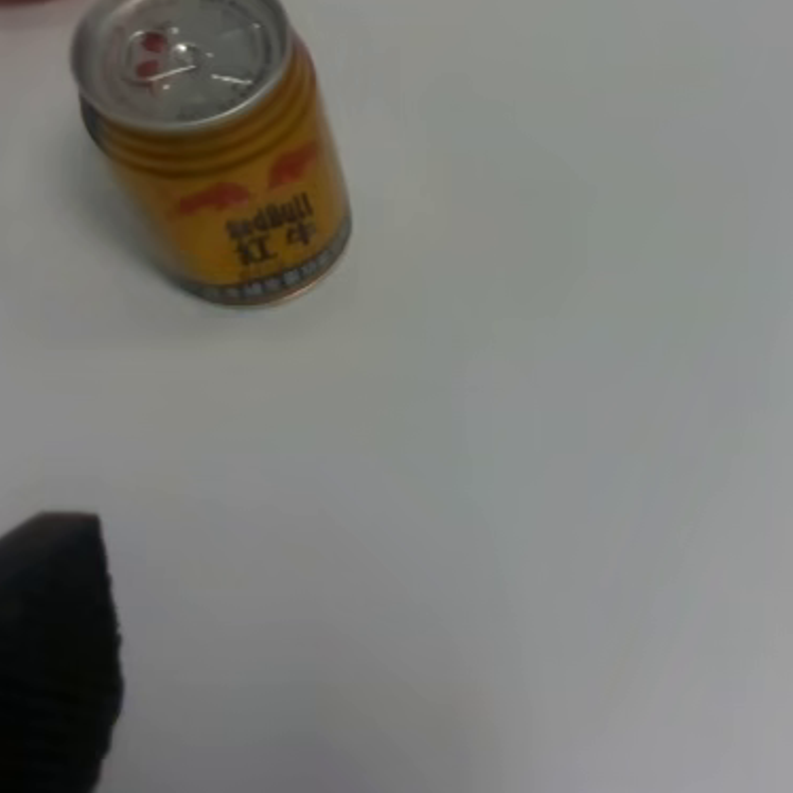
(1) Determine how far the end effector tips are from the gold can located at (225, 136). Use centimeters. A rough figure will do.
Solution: 26 centimeters
